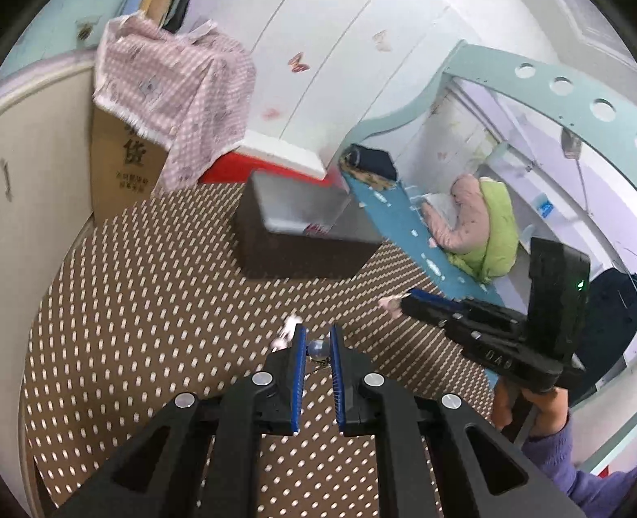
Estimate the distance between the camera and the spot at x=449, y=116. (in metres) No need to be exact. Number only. 1.4
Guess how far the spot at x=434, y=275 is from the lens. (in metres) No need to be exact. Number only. 1.1
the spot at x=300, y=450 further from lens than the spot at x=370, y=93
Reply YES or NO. NO
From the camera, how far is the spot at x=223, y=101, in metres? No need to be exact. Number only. 0.8
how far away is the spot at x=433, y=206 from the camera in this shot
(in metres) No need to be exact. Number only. 1.5
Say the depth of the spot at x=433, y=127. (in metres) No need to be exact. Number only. 1.5
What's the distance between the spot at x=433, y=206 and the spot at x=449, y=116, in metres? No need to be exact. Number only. 0.7
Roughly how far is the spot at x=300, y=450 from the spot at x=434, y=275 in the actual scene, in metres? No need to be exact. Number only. 1.1
